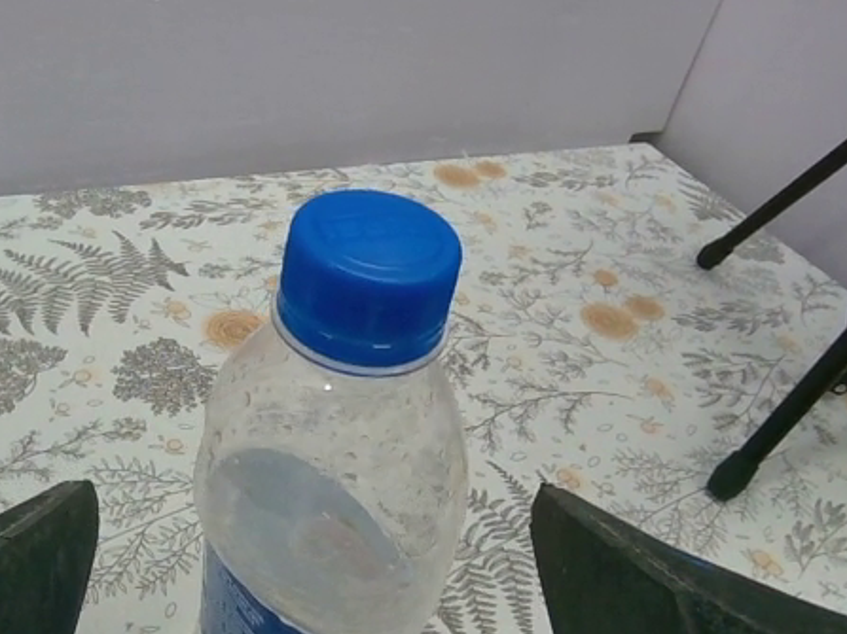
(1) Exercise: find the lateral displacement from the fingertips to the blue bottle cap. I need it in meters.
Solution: 0.009 m right.
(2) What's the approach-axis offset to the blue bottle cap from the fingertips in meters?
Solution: 0.013 m.
